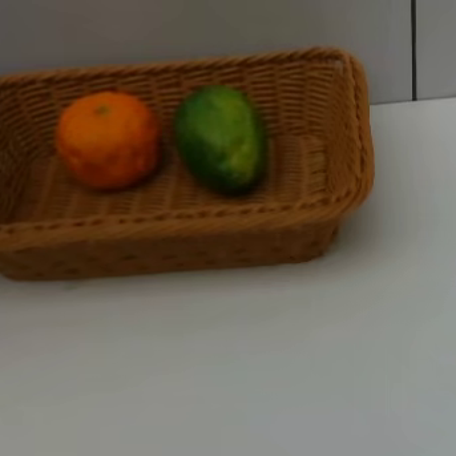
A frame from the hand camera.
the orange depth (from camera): 570 mm
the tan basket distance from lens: 587 mm
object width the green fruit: 63 mm
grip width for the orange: 72 mm
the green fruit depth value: 556 mm
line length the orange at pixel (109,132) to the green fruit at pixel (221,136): 82 mm
